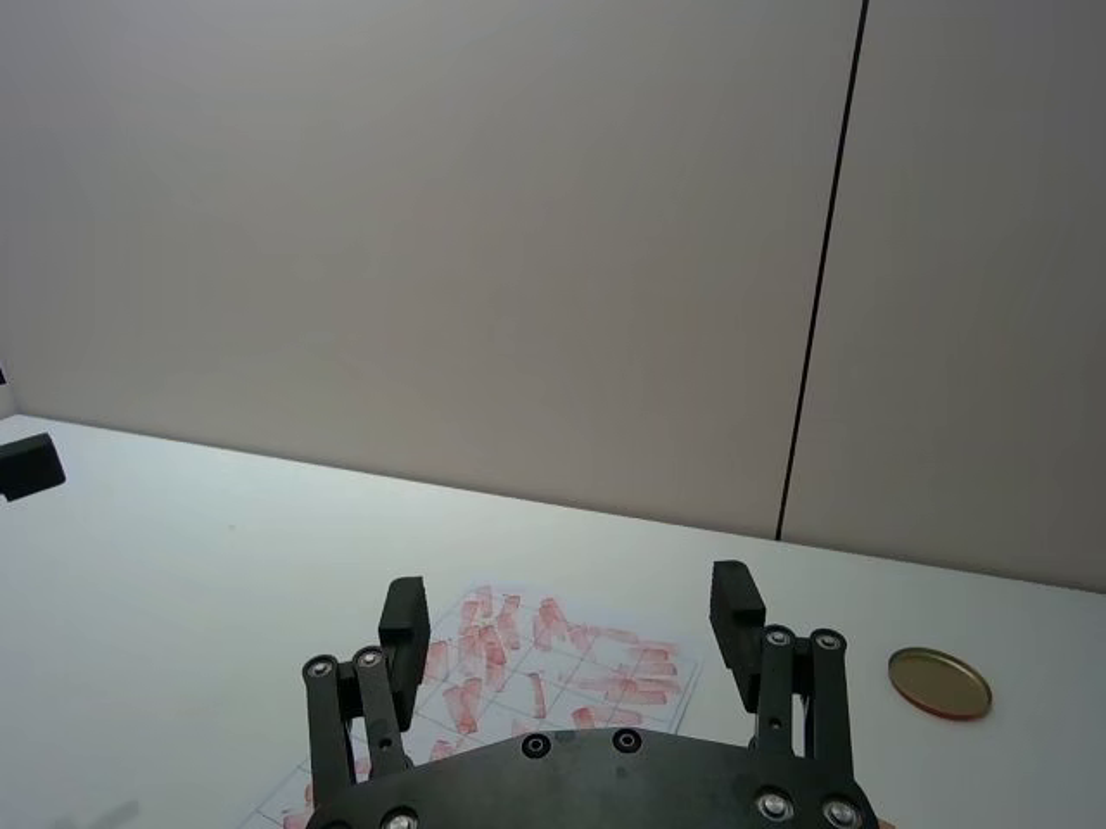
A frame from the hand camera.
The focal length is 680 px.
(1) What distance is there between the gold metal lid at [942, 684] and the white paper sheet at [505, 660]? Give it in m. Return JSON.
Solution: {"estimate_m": 0.308}
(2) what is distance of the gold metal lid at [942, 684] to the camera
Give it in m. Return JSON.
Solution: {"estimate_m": 0.471}
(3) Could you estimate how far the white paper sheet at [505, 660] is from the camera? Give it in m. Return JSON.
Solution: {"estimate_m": 0.493}
